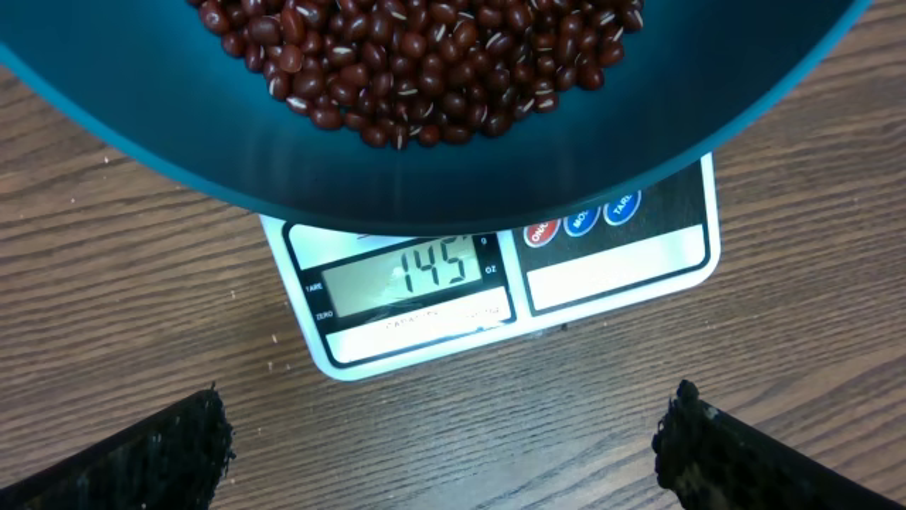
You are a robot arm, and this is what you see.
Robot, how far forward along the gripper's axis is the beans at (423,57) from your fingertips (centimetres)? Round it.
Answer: Around 6 centimetres to go.
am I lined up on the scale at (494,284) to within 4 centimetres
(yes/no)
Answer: yes
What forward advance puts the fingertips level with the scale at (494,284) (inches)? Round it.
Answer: 3 inches.
